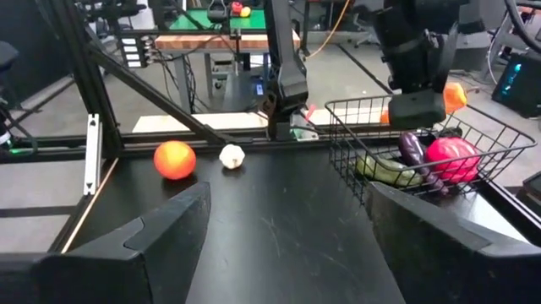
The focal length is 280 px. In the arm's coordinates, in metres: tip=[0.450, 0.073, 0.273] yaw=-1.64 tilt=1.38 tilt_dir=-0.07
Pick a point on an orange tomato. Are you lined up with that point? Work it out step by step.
Orange tomato: pixel (175, 159)
Going straight down, the gripper lands: below the picture
Error right in the picture ≈ -0.180 m
Error up in the picture ≈ 0.331 m
Picture right, in the arm's axes = (cos(yaw), sin(yaw)) = (cos(-1.64), sin(-1.64)) = (-0.069, -0.998)
Picture up, in the arm's axes = (-sin(yaw), cos(yaw)) = (0.998, -0.069)
Move = error right · picture right + error up · picture up = -0.180 · (-0.069, -0.998) + 0.331 · (0.998, -0.069) = (0.343, 0.157) m
New position = tip + move = (0.450, 0.073) + (0.343, 0.157) = (0.793, 0.230) m
Length of the move = √(0.343² + 0.157²) = 0.377 m
Lined up (within 0.02 m)? 0.377 ≥ 0.02, so no
